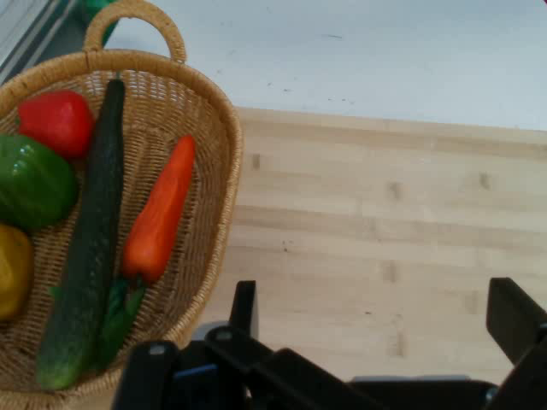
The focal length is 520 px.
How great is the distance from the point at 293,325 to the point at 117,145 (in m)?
0.241

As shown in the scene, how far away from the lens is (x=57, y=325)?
38.8cm

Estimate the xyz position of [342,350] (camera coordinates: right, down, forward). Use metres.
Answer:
(0.060, 0.128, 0.453)

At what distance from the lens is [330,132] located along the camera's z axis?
0.596 metres

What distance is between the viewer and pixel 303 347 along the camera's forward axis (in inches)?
17.86

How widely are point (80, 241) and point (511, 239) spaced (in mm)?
408

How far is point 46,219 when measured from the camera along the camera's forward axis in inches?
18.79

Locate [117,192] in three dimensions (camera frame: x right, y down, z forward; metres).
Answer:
(-0.144, -0.011, 0.477)

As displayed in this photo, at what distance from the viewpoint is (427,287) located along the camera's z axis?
490 mm

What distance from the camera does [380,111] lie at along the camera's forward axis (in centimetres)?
61.9

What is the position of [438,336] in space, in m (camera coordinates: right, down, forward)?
(0.146, 0.118, 0.462)

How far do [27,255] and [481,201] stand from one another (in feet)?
1.467

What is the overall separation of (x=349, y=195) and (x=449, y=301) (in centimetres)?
14.5

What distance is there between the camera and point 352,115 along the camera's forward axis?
612 mm

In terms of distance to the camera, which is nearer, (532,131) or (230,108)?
(230,108)

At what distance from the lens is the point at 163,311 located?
464mm

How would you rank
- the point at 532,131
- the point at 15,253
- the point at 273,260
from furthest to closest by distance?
1. the point at 532,131
2. the point at 273,260
3. the point at 15,253

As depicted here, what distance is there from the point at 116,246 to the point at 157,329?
0.081 m

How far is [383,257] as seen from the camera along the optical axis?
0.507 metres

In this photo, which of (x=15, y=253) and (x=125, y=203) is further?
(x=125, y=203)

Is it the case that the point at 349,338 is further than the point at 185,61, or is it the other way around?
the point at 185,61

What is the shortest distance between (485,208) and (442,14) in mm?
326

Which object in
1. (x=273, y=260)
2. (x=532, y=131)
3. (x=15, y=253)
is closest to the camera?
(x=15, y=253)
